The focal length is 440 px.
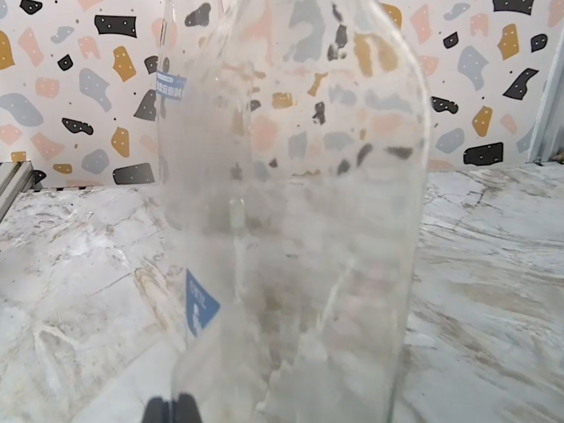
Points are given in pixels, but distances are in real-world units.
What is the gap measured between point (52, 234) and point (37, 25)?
0.849ft

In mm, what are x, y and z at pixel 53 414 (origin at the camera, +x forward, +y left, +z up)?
(253, 140, -117)

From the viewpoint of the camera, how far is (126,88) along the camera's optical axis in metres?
0.539

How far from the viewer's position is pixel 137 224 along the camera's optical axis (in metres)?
0.440

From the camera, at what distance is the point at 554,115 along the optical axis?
0.669 metres

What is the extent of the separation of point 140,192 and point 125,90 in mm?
140

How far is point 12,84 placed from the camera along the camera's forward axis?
19.54 inches

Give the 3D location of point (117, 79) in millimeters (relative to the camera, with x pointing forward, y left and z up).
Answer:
(532, 215, 161)

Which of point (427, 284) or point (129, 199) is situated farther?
point (129, 199)

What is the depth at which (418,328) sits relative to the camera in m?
0.361

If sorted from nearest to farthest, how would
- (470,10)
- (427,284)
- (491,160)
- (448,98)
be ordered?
(427,284) < (470,10) < (448,98) < (491,160)

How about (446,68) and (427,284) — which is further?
(446,68)

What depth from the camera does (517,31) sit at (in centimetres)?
63.0

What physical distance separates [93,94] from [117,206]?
165mm

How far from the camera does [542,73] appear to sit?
0.662 metres

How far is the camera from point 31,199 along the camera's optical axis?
465mm

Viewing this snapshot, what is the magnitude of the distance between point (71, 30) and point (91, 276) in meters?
0.310
